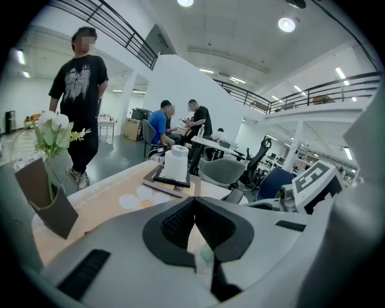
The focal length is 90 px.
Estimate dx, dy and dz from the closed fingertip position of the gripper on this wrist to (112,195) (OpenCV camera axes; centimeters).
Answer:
(-27.4, 8.6, 11.6)

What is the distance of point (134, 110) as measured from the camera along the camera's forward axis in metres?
2.46

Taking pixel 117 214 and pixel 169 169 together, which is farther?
pixel 169 169

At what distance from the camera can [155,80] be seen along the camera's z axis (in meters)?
2.66

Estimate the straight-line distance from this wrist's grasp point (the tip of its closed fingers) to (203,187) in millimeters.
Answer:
356

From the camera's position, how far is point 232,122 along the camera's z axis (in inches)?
111.96

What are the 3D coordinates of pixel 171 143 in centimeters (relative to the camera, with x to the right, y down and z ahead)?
(-43.2, -19.8, 180.8)

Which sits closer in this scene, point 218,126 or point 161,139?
point 161,139

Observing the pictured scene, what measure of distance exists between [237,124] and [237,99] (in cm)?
222.5

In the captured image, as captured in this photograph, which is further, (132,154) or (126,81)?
(126,81)

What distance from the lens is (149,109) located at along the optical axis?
115.17 inches

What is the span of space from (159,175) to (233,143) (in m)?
2.34

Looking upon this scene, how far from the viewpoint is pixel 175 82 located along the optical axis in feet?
8.63

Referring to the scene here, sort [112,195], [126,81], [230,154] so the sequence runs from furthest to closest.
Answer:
[126,81], [230,154], [112,195]

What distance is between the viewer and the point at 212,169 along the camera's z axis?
0.78 metres

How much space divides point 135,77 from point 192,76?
1.93 metres

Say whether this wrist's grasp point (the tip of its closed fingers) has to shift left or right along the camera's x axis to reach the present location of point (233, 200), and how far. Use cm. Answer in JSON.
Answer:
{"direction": "right", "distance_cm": 15.0}

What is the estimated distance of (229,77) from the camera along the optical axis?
391.1cm

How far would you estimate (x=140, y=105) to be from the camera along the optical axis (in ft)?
11.60

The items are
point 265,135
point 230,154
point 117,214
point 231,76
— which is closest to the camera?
point 117,214

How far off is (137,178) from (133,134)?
272.7 centimetres

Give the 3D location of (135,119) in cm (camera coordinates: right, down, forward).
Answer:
(-174.8, -102.2, 237.5)

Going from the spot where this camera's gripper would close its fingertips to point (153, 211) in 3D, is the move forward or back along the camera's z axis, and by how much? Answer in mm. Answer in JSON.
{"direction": "back", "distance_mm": 41}

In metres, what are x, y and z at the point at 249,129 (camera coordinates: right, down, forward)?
(3.260, -1.367, 4.675)

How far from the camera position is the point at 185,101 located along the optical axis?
9.087ft

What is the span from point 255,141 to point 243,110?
2.97m

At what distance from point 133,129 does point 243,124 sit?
17.410ft
